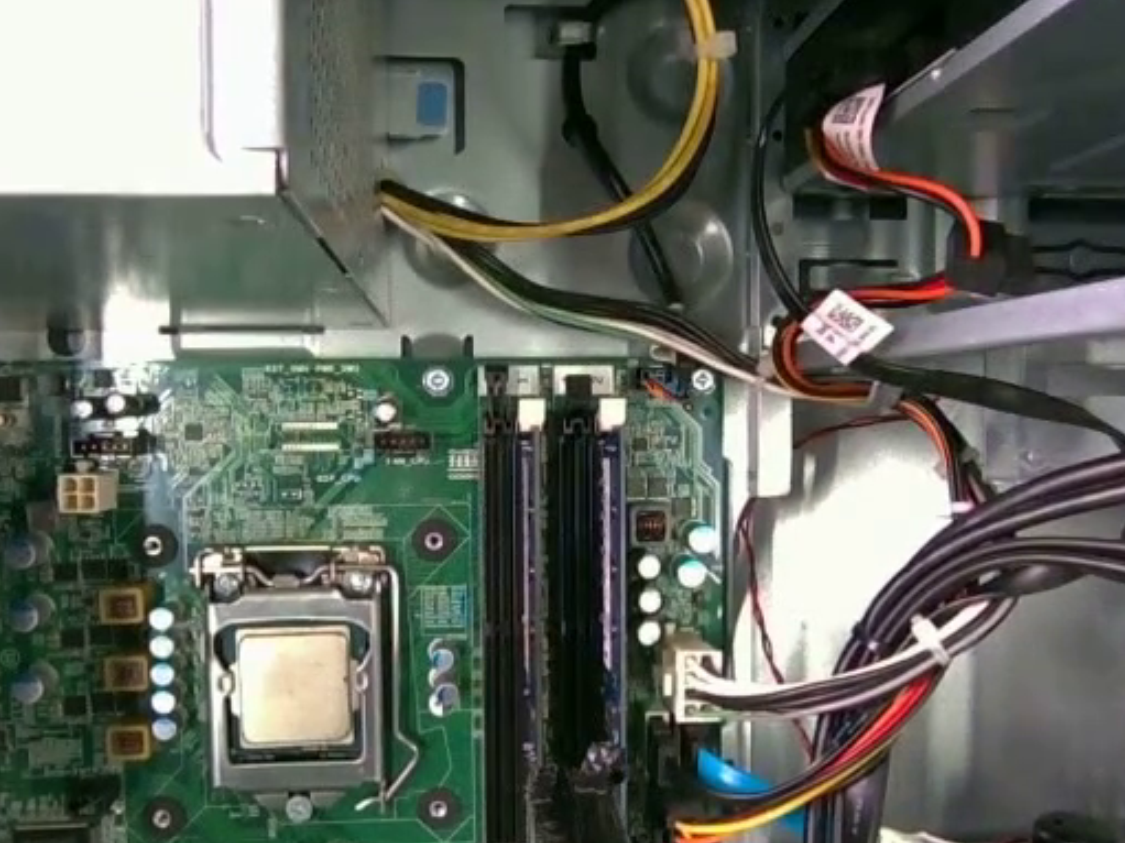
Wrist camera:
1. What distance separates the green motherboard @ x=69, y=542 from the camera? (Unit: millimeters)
233 millimeters
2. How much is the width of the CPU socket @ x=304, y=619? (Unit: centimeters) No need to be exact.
5 centimeters
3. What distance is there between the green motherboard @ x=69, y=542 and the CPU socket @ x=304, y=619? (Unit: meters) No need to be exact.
0.07 meters
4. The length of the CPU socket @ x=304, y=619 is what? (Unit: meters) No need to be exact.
0.07 meters
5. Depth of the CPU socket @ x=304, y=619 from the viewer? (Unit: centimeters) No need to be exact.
23 centimeters
